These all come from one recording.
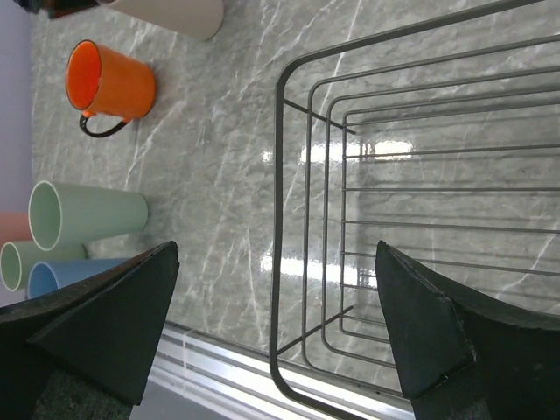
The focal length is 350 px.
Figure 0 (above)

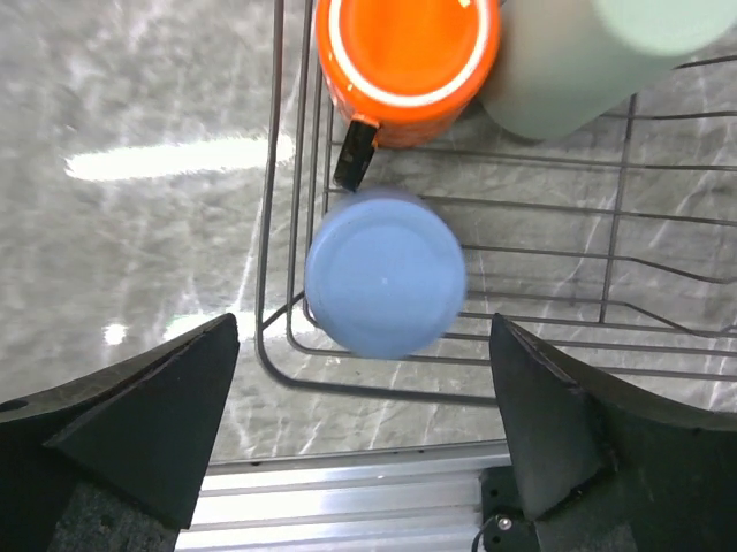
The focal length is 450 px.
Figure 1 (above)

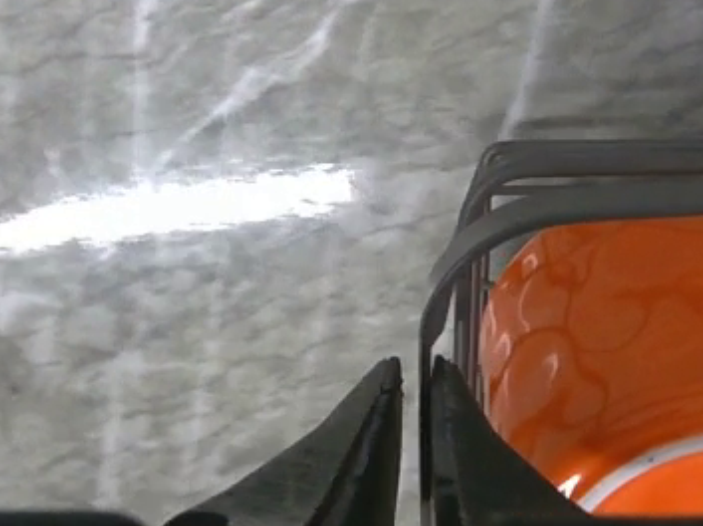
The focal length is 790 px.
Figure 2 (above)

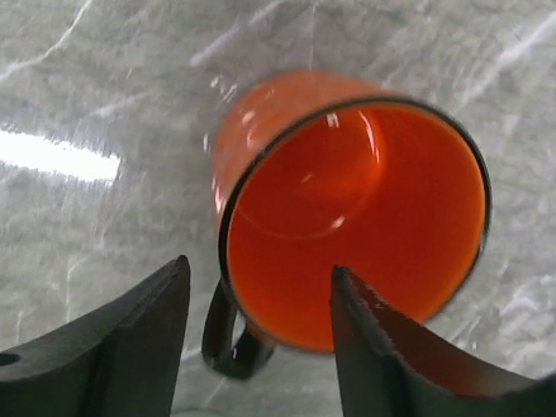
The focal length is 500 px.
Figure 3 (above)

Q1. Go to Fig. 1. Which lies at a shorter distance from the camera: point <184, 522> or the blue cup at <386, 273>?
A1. point <184, 522>

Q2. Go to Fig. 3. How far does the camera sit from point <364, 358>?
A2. 8.9 centimeters

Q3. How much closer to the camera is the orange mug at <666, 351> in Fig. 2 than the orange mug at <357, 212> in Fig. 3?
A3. 9.0 centimeters

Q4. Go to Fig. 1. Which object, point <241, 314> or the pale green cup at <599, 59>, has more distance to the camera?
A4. point <241, 314>

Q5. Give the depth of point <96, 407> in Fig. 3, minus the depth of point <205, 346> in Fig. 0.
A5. -38.3 centimeters

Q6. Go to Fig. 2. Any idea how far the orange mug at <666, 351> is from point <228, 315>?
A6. 15.4 centimeters

